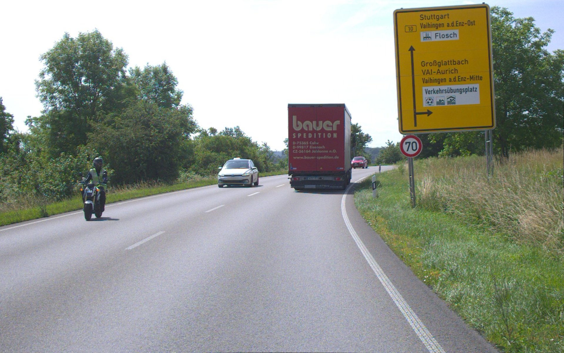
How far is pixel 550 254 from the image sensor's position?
1408 centimetres

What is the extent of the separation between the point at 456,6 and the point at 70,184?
23038mm

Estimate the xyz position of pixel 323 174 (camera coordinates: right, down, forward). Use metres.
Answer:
(2.22, 0.07, 50.91)

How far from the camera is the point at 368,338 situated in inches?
338

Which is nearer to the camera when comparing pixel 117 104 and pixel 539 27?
pixel 539 27

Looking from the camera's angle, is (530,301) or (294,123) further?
(294,123)

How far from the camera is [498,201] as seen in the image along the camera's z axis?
19.8m

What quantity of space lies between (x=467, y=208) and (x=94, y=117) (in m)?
52.1

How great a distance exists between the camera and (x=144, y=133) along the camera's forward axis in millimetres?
57880

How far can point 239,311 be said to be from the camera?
32.8 feet

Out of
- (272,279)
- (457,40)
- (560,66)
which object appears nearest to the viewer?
(272,279)

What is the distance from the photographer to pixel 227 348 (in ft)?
26.7

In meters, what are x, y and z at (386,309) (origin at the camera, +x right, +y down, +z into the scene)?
(1.08, 1.38, 10.21)

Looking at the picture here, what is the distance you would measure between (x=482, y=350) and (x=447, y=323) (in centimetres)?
133

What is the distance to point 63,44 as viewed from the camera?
68.5m

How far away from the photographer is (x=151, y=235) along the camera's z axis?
64.5 ft

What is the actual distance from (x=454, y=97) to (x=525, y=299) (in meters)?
17.0

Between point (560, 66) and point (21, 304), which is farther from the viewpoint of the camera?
point (560, 66)

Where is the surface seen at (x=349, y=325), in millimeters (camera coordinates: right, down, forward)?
(635, 1390, 9246)

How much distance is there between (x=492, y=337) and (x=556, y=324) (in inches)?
37.5

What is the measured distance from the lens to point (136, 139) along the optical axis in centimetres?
5846

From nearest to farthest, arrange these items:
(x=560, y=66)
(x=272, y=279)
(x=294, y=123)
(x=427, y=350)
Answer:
(x=427, y=350), (x=272, y=279), (x=294, y=123), (x=560, y=66)

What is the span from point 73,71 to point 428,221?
165 ft
